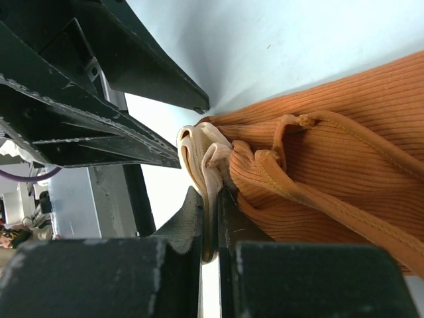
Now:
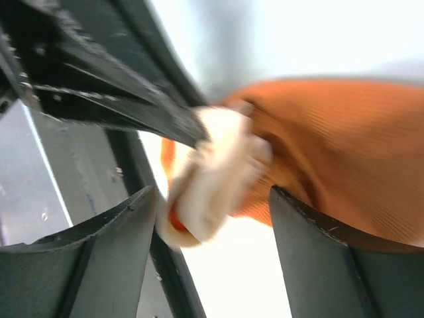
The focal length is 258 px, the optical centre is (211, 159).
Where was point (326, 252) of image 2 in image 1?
on the gripper
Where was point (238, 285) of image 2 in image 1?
out of view
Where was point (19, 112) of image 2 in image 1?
[85, 174]
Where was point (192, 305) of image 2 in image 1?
out of view
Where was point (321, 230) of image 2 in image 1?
on the gripper
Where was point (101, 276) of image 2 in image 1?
on the gripper
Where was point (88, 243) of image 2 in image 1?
on the gripper
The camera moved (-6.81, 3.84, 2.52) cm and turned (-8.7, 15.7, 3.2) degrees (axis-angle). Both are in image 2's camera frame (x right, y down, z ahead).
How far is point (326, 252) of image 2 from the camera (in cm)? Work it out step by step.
Same point in image 1: it moves with the camera, so can't triangulate
Depth ≈ 7.3 cm
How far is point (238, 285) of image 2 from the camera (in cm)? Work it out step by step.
Same point in image 1: out of view, so can't triangulate
Depth ≈ 20.3 cm
